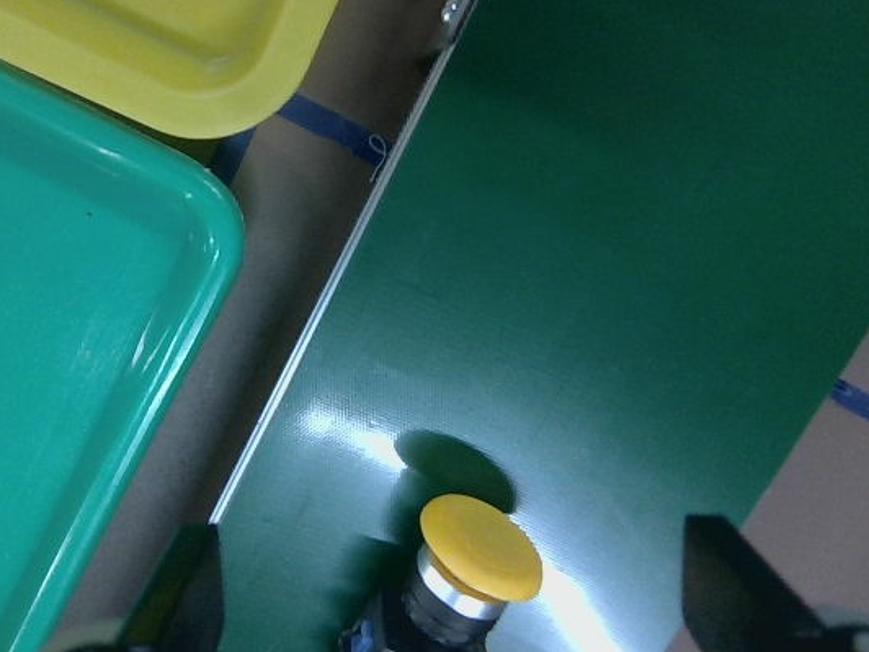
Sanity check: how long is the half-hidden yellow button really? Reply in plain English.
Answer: I make the half-hidden yellow button about 38 mm.
